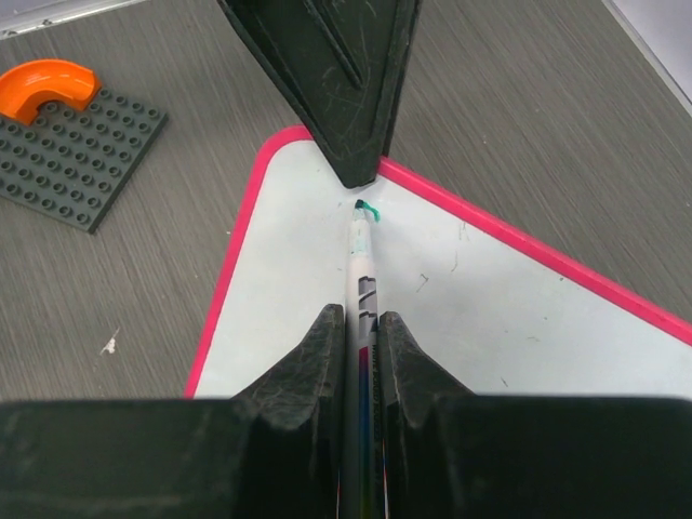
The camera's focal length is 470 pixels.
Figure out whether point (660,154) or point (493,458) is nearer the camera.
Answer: point (493,458)
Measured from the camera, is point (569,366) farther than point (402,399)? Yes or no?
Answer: yes
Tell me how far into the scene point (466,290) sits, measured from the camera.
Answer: approximately 18.8 centimetres
